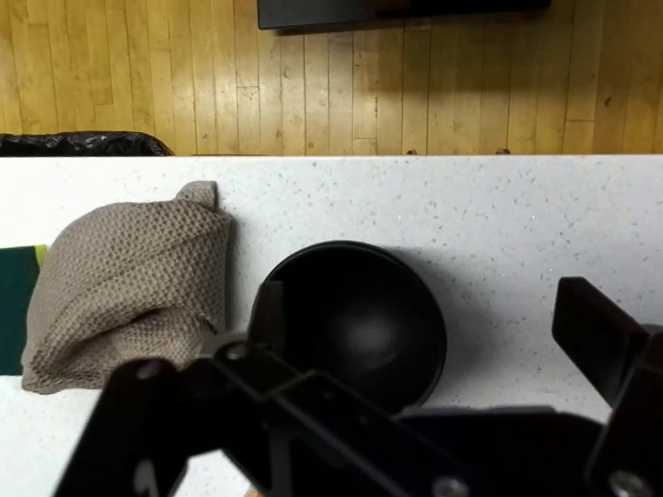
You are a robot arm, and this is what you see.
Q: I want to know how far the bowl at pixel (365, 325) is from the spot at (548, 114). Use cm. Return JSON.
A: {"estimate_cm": 92.9}
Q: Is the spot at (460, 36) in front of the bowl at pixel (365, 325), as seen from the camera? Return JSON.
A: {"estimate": false}
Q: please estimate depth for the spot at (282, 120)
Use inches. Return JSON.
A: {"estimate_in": 48.7}
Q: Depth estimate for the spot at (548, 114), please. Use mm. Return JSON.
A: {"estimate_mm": 1097}
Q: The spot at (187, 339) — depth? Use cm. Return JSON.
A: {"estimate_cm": 33.5}
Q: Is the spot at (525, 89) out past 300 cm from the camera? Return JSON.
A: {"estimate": false}
